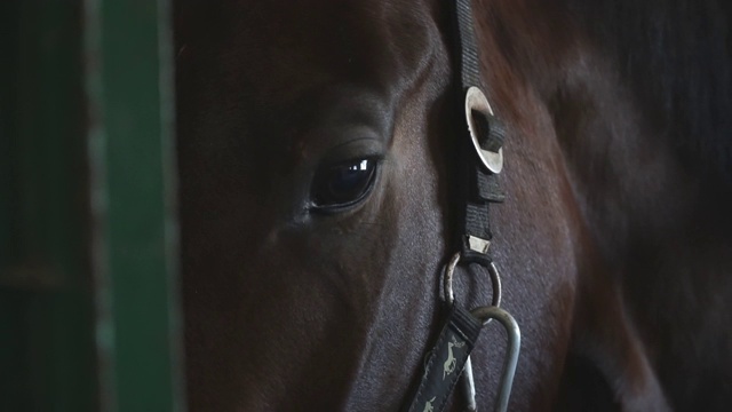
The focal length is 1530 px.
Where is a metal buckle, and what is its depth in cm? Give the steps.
Position in the image: (472, 127)
Opposite edges: (470, 87), (493, 172)
Size in pixels = √((493 − 470)² + (172 − 87)²) = 88 px
True size ≈ 5.4 cm
Depth = focal length × true size / size in pixels = 1530 × 5.4 / 88 = 93.9 cm
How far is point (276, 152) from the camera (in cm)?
83.9
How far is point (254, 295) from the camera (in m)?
0.826
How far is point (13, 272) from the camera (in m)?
0.561
